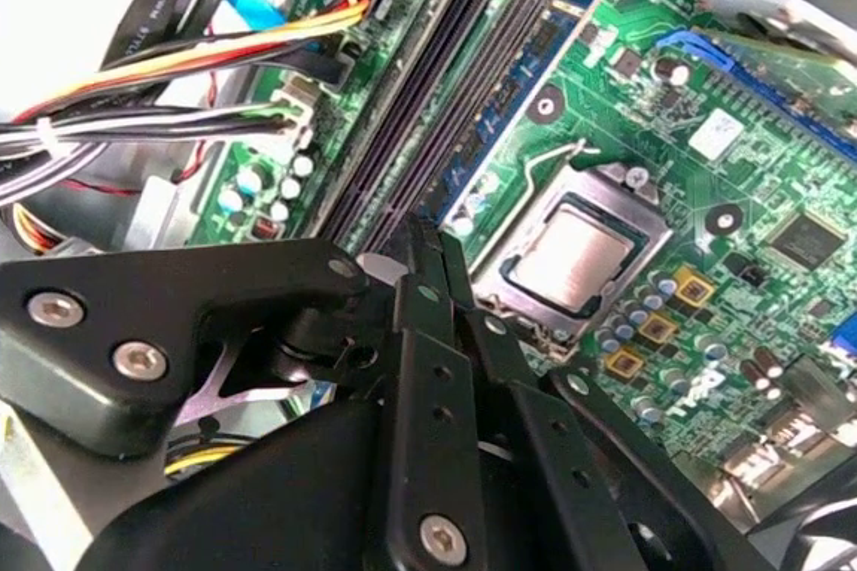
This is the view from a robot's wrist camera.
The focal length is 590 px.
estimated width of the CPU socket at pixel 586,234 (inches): 2.2
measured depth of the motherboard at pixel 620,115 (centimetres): 18.2
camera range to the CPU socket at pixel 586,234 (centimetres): 19.6
